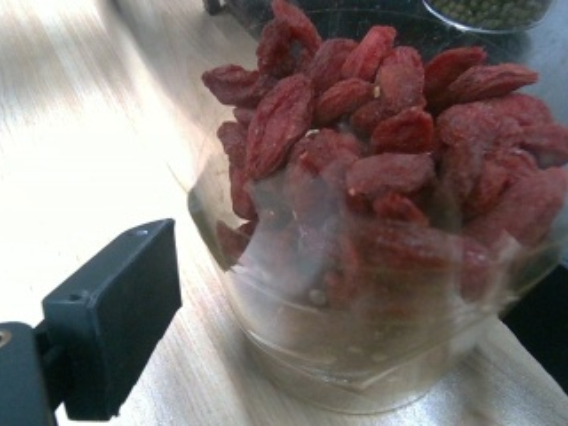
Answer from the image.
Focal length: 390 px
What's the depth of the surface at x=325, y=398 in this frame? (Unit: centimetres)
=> 8.4 cm
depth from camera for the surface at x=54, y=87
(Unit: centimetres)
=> 20.3 cm
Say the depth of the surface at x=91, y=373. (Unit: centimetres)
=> 6.6 cm
